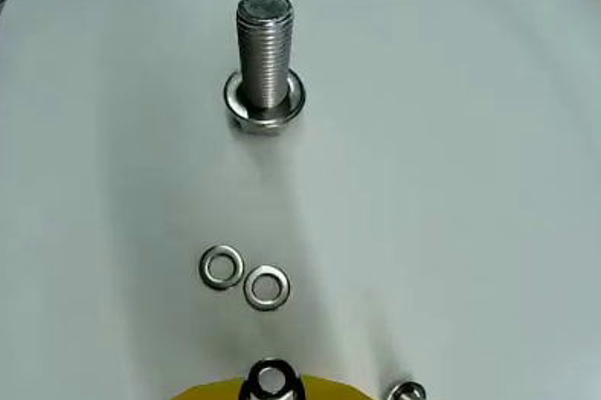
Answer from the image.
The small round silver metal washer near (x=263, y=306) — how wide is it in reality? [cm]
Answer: 1.9cm
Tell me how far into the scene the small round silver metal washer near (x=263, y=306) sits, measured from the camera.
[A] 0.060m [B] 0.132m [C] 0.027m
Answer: B
